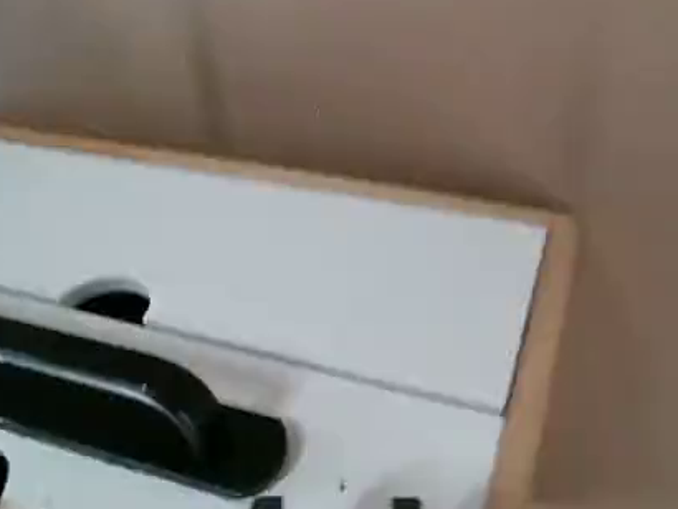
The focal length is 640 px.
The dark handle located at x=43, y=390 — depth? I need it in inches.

In this image, the depth of the dark handle located at x=43, y=390 is roughly 8.5 in.

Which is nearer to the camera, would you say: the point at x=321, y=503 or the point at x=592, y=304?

Out of the point at x=321, y=503 and the point at x=592, y=304, closest to the camera is the point at x=321, y=503.

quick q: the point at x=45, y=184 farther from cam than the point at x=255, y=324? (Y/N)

Y

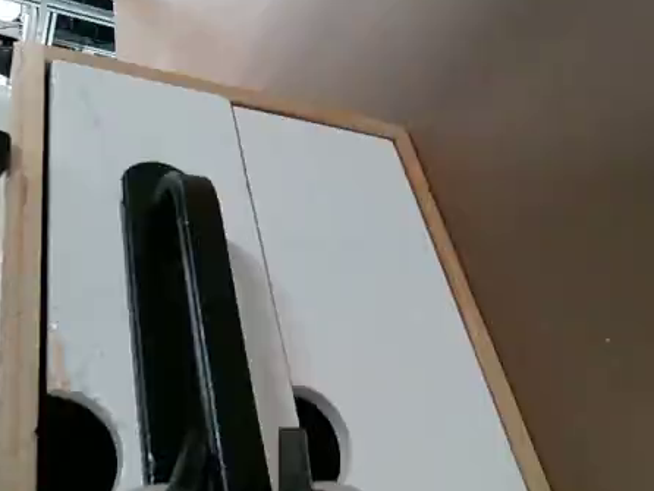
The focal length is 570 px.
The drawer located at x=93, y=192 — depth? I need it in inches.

In this image, the depth of the drawer located at x=93, y=192 is roughly 8.2 in.

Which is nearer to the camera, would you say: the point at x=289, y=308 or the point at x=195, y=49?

Out of the point at x=289, y=308 and the point at x=195, y=49, closest to the camera is the point at x=289, y=308.

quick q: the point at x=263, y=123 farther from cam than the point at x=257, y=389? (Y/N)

Y

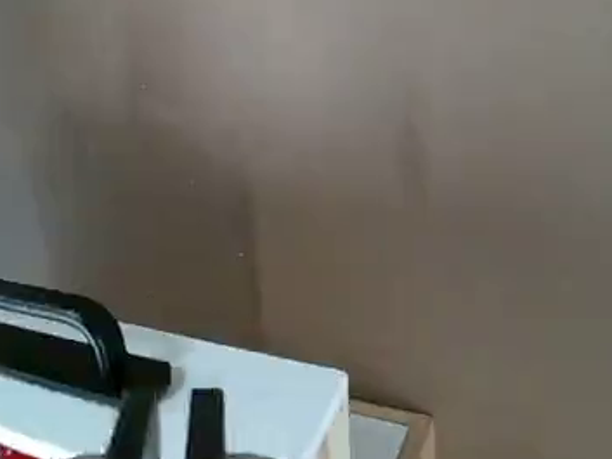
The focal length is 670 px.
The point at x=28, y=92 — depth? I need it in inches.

In this image, the depth of the point at x=28, y=92 is roughly 16.6 in.

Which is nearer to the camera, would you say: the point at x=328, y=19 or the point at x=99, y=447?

Out of the point at x=328, y=19 and the point at x=99, y=447, closest to the camera is the point at x=99, y=447.

